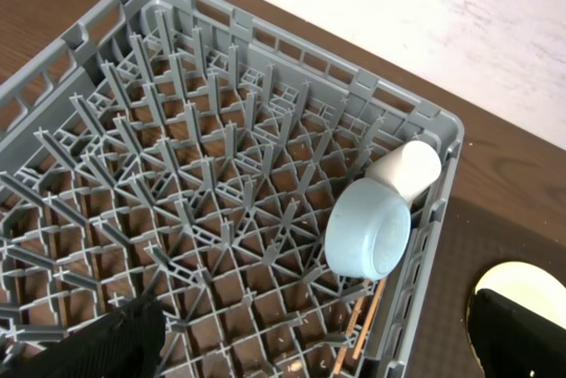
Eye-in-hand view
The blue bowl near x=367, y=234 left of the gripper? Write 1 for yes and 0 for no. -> 0
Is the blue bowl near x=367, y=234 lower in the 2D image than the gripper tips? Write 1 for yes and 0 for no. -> 0
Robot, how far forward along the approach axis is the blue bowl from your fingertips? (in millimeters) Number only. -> 220
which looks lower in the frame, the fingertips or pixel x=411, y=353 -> pixel x=411, y=353
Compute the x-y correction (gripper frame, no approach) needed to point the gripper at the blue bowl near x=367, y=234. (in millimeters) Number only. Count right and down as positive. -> (56, 121)
